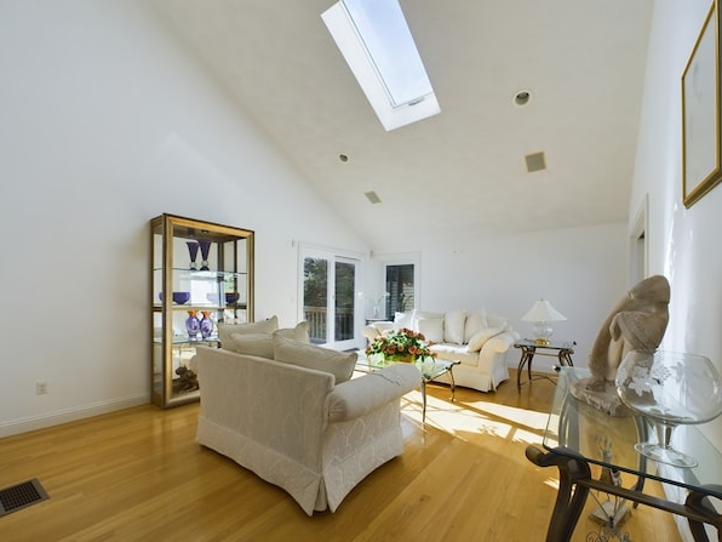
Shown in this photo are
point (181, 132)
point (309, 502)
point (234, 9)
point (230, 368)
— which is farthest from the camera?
point (181, 132)

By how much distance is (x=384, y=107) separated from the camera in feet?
13.1

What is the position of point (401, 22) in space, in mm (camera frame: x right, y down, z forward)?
(387, -2360, 3284)

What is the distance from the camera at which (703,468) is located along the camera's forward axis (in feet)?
3.21

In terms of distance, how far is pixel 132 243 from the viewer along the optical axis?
352cm

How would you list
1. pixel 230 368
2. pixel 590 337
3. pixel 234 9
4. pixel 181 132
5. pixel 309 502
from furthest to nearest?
pixel 590 337 → pixel 181 132 → pixel 234 9 → pixel 230 368 → pixel 309 502

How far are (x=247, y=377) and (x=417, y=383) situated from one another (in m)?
1.15

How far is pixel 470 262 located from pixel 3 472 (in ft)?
18.6

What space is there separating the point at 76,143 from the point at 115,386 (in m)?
2.30

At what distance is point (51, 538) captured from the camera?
169 cm

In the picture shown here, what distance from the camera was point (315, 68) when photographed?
359 centimetres

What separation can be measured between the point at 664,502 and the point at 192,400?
150 inches

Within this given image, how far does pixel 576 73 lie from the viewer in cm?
297

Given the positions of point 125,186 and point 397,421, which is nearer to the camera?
point 397,421

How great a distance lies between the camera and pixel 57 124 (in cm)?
304

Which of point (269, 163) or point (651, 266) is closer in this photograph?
point (651, 266)

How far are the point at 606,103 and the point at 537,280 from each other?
268cm

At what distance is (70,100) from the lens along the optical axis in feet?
10.2

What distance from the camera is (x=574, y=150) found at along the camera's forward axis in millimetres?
3682

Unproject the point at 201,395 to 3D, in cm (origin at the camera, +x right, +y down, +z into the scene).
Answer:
(-125, 98, 273)

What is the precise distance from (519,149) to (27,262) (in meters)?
4.81

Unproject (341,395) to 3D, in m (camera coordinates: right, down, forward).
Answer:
(-0.10, 0.66, 1.83)

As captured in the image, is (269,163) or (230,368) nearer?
(230,368)
